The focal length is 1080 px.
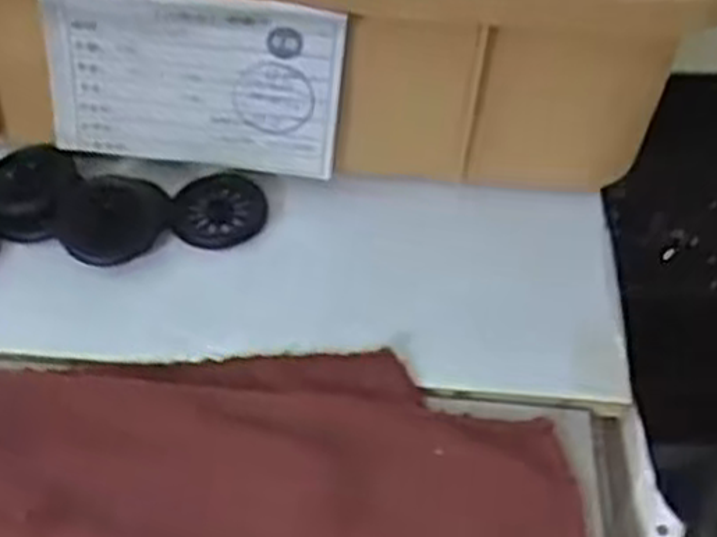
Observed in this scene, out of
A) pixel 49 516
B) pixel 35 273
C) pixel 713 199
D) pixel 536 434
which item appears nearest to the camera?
pixel 49 516

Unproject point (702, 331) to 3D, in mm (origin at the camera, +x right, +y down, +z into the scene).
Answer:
(329, 62, 1049)

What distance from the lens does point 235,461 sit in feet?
1.096

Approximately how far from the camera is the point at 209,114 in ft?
1.361

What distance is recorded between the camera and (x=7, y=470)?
0.329 meters

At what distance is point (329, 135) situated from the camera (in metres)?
0.420

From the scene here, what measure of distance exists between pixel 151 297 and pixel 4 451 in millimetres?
95

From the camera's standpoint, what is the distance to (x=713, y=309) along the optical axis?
104.1cm

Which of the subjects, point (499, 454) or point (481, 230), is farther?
point (481, 230)

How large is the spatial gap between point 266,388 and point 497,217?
0.435 ft

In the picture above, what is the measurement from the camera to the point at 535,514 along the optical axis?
335 mm

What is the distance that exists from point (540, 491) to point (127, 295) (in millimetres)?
171

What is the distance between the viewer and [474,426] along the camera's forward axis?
0.358 m

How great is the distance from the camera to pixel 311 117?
412 mm

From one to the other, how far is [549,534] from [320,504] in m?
0.072

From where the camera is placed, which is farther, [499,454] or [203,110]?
[203,110]

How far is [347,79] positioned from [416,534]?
18.1cm

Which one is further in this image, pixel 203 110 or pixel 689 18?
pixel 203 110

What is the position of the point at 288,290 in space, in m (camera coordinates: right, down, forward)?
(-0.027, 0.008, 0.420)

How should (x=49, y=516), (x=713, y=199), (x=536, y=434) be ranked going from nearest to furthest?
(x=49, y=516)
(x=536, y=434)
(x=713, y=199)

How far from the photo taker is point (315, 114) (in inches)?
16.20

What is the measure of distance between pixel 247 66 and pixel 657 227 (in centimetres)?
86.3

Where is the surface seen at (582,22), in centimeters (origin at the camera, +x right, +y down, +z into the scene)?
(7.4, -8.1, 36.9)
